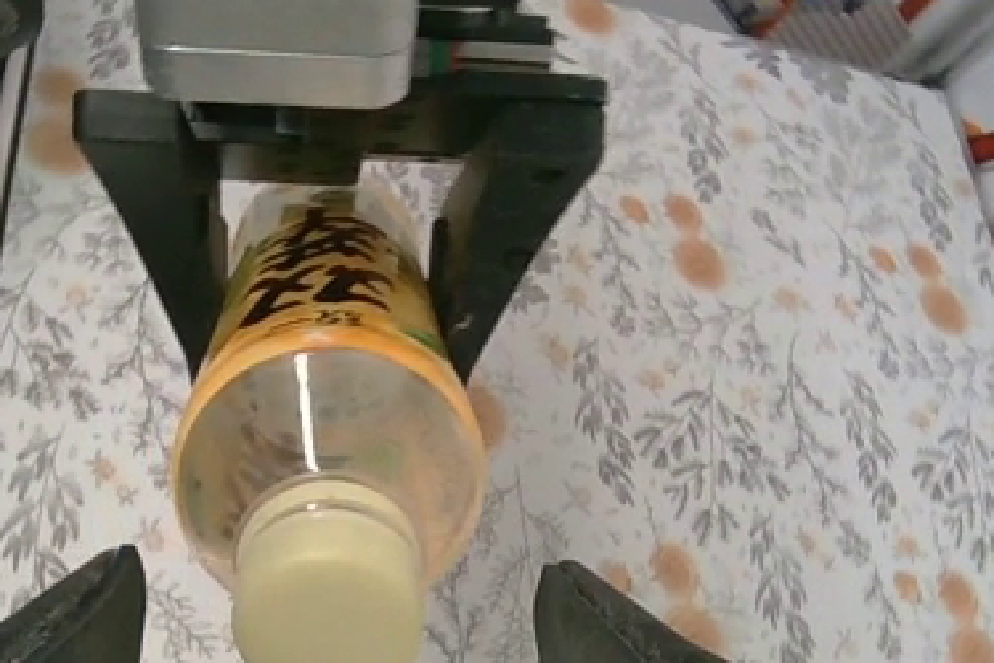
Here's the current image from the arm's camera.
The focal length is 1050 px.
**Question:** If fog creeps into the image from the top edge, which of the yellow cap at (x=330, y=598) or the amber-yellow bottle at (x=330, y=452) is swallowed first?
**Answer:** the amber-yellow bottle

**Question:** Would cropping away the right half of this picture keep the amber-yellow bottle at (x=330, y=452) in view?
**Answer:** yes

